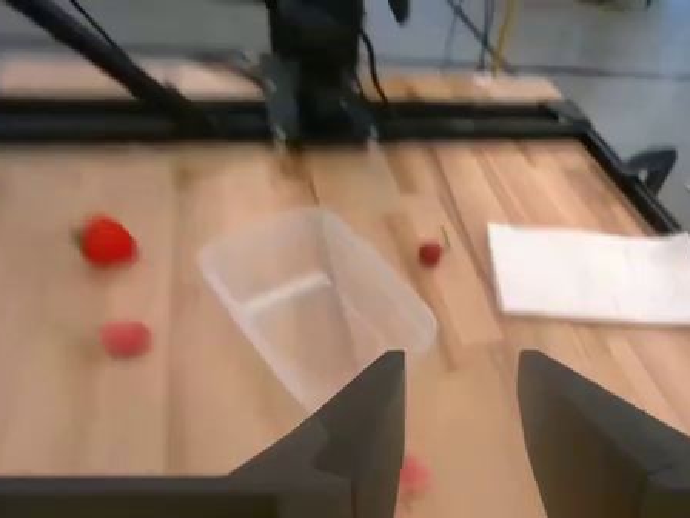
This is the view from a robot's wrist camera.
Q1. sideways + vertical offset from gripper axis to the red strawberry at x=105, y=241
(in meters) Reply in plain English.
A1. To center the red strawberry at x=105, y=241 on the tool axis, the gripper moves 0.271 m left and 0.058 m down.

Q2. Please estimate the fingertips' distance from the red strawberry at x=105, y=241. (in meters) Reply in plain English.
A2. Distance from the claw tips to the red strawberry at x=105, y=241 is estimated at 0.406 m.

